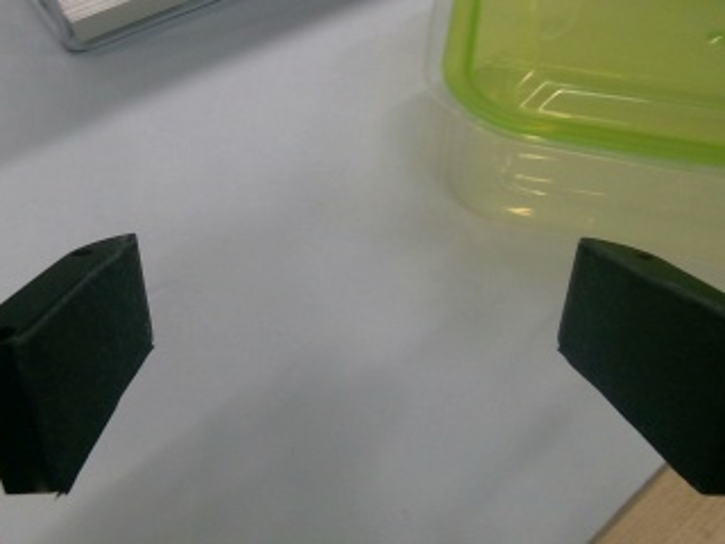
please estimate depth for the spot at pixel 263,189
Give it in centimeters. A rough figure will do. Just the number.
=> 17
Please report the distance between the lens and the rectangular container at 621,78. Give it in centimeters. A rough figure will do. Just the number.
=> 22
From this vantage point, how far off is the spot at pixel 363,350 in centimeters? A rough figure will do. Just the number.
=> 14
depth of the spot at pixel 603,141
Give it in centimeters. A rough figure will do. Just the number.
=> 19
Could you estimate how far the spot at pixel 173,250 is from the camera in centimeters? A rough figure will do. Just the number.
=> 15
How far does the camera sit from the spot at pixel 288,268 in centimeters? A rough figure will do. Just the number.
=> 15
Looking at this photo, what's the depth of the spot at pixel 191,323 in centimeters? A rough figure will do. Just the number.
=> 14
